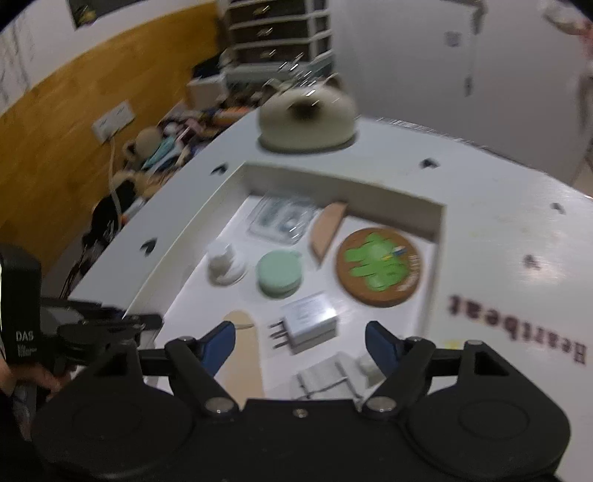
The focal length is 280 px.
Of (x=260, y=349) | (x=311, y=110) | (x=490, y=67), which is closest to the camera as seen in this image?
(x=260, y=349)

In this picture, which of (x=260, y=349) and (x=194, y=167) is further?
(x=194, y=167)

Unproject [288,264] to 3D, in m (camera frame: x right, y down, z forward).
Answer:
(-0.015, 0.007, 0.297)

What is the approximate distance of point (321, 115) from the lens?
0.389 metres

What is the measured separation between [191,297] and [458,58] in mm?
1089

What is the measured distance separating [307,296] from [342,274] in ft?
0.163

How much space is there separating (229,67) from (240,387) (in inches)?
45.33

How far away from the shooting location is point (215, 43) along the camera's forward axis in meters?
0.959

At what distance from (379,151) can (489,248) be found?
0.241 metres

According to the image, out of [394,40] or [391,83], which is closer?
[394,40]

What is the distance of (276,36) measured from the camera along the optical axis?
73.0 centimetres

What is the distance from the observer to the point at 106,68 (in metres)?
0.599

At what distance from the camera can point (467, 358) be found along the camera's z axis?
73 millimetres

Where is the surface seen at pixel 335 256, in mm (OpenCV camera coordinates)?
(37, -2, 304)

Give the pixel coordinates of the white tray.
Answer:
[432,256]

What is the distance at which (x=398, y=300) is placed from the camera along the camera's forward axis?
267 millimetres

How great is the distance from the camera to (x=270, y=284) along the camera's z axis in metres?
0.284

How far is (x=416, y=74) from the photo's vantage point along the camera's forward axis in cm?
81.3
